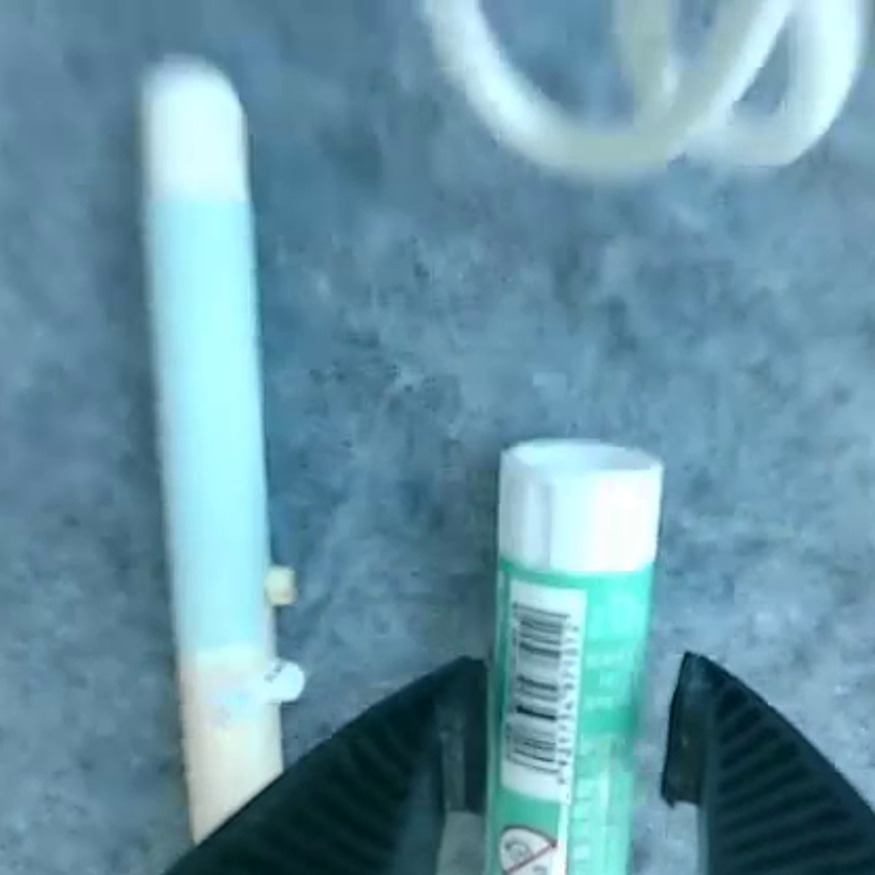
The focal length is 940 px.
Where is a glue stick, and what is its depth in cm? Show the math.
Location: (578, 498)
Opposite edges: (490, 721), (635, 728)
Size in pixels = sqrt((635 - 490)**2 + (728 - 721)**2) = 145 px
Physical size ~ 1.7 cm
Distance = focal length * physical size / size in pixels = 940 * 1.7 / 145 = 11.0 cm
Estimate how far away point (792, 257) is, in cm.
11.9
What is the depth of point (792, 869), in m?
0.09
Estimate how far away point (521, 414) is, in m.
0.12
